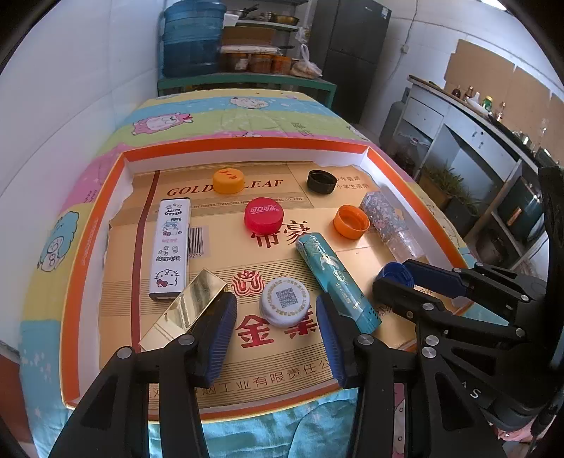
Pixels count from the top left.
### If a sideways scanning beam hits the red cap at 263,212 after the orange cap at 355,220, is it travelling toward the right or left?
left

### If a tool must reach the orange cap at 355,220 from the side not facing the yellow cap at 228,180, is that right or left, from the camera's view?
right

